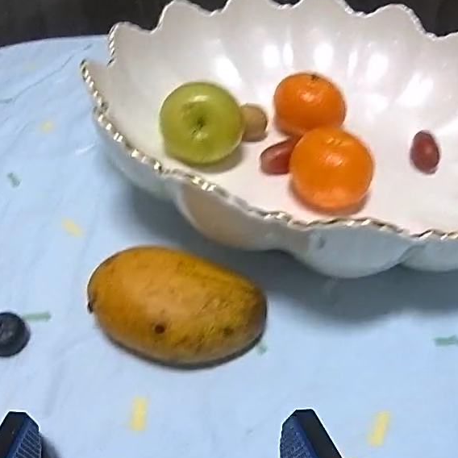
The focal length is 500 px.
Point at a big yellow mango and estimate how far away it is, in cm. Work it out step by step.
Pixel: (181, 310)
Edges: (92, 274), (255, 341)
Span in the image = sqrt((255 - 92)**2 + (341 - 274)**2) = 176 px
Actual span ~ 7.3 cm
Distance = focal length * actual span / span in the image = 500 * 7.3 / 176 = 20.7 cm
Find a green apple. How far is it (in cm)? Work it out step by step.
Pixel: (202, 125)
Edges: (160, 123), (243, 123)
Span in the image = 243 - 160 = 83 px
Actual span ~ 4.6 cm
Distance = focal length * actual span / span in the image = 500 * 4.6 / 83 = 27.7 cm
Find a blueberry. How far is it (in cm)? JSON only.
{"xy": [6, 332], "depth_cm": 21.6}
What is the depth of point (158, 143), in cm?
28.5
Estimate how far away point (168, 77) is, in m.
0.320
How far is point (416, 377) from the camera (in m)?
0.191
